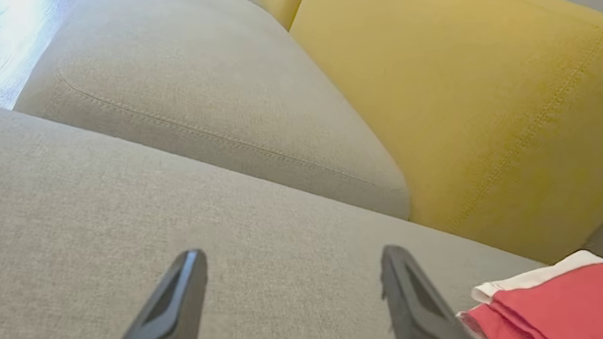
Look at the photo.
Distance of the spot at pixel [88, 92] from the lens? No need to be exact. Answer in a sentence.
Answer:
The spot at pixel [88, 92] sits 504 millimeters from the camera.
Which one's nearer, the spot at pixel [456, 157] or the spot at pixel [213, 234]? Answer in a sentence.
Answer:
Looking at the spot at pixel [456, 157] and the spot at pixel [213, 234], the camera sits closer to the spot at pixel [213, 234].
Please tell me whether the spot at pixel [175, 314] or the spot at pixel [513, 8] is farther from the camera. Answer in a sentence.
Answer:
Of the spot at pixel [175, 314] and the spot at pixel [513, 8], the camera is farther from the spot at pixel [513, 8].
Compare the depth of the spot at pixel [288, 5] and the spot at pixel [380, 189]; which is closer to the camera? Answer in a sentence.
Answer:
Between the spot at pixel [288, 5] and the spot at pixel [380, 189], the one closer to the camera is the spot at pixel [380, 189].
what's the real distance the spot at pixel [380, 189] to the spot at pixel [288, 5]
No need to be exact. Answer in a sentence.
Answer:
The distance separating the spot at pixel [380, 189] and the spot at pixel [288, 5] is roughly 1173 millimeters.
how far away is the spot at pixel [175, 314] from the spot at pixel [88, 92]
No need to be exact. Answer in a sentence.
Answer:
The distance of the spot at pixel [88, 92] from the spot at pixel [175, 314] is about 489 millimeters.
